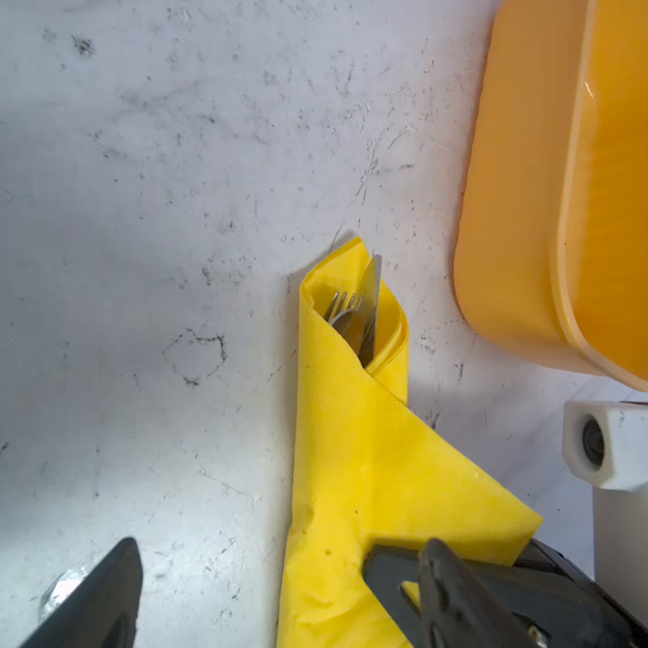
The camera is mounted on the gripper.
Reading the photo right to left like a line of Arabic text, do you come to the orange tub at pixel (580, 209) after or before the photo's centre?
=> before
If the orange tub at pixel (580, 209) were knocked straight sideways toward the farther of the photo's left and right edges, which edge would it head for, left or right?
=> left
